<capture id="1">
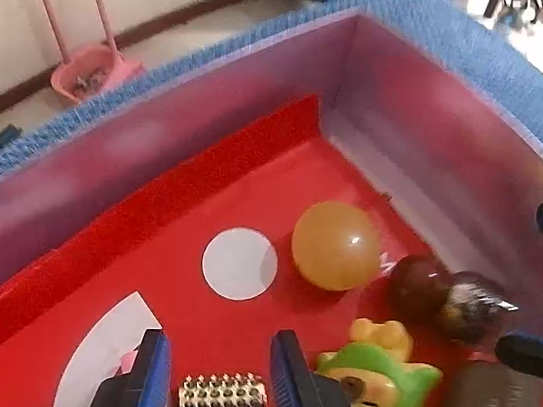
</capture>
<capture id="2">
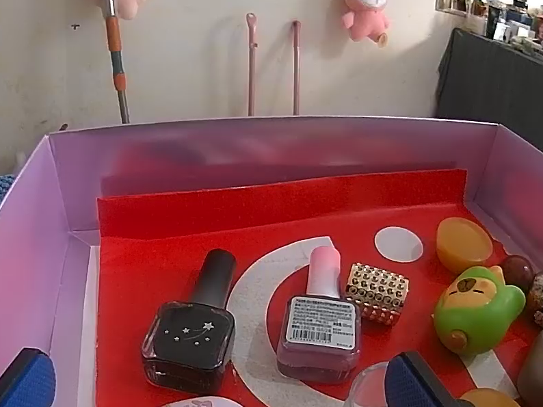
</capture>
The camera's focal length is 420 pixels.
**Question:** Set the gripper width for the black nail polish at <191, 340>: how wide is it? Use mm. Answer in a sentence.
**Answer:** Measured across, the black nail polish at <191, 340> comes to 33 millimetres.

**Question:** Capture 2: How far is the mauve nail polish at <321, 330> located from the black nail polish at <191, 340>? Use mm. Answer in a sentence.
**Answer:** In the real scene, the mauve nail polish at <321, 330> and the black nail polish at <191, 340> are separated by 53 millimetres, point to point.

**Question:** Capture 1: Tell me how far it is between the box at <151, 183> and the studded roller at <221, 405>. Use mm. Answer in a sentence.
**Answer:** The straight-line distance between the box at <151, 183> and the studded roller at <221, 405> is 89 millimetres.

